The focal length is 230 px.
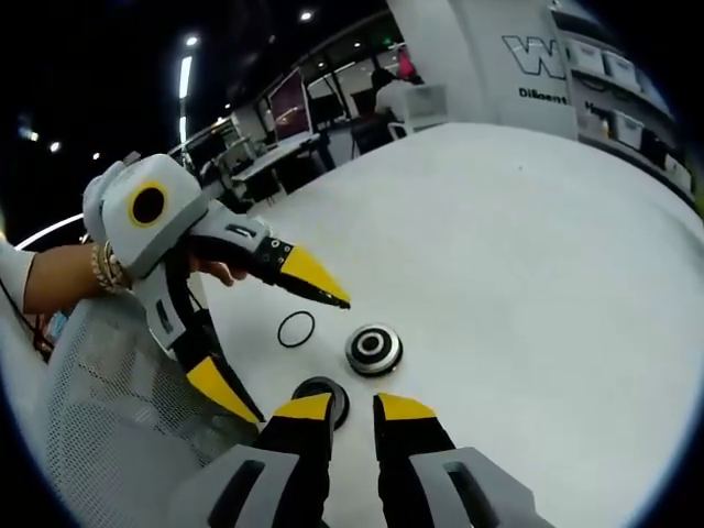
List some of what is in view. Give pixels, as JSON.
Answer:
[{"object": "loose black rubber ring", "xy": [295, 329]}]

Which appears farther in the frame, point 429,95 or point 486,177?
point 429,95

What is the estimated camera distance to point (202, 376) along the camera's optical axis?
0.103 meters

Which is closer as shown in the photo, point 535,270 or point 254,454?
point 254,454

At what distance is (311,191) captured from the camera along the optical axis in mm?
532

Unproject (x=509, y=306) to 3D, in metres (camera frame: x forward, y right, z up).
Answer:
(0.172, 0.137, -0.023)

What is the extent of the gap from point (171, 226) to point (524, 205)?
40.5 cm

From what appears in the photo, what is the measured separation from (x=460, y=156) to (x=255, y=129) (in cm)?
524.9

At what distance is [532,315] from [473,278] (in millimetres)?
71

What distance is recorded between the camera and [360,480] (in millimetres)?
113

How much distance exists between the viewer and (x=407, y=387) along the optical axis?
155mm

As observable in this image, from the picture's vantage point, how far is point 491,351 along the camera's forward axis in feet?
0.498

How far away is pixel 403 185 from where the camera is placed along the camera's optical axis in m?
0.406

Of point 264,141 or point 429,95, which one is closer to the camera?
point 429,95

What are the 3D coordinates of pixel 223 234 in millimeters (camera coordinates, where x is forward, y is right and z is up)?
(140, -90, 31)

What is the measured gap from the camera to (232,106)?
340.7 centimetres

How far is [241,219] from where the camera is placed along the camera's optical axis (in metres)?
0.151

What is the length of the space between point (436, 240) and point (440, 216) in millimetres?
58
